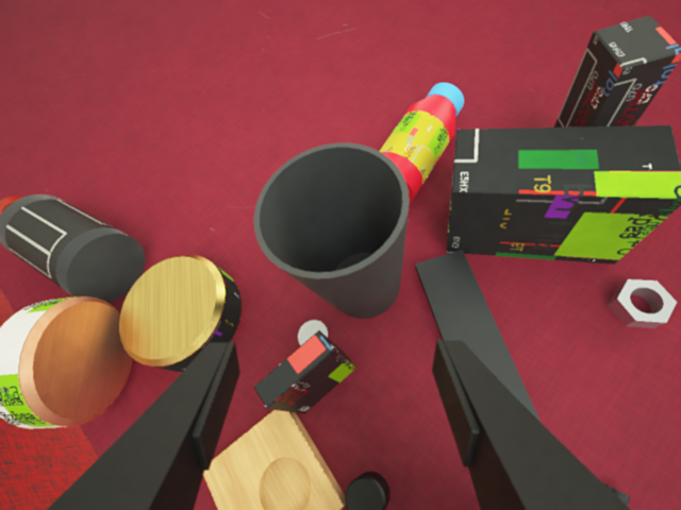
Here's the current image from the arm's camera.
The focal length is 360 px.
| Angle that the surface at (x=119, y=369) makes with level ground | 90° |
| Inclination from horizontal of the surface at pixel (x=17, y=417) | 61° |
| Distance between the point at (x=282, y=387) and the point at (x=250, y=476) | 7.9 cm |
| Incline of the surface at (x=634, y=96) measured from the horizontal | 90° |
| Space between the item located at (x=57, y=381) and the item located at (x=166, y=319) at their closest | 0.4 cm |
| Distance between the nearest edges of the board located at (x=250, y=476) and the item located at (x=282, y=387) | 0.5 cm |
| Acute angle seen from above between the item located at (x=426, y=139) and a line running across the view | 57° |
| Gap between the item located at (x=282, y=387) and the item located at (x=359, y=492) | 5.0 cm |
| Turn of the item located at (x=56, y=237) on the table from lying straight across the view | 29° |
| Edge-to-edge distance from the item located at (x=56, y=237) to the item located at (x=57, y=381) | 0.6 cm |
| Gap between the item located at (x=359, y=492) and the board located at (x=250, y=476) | 0.4 cm |
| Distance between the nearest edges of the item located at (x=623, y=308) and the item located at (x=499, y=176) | 1.6 cm |
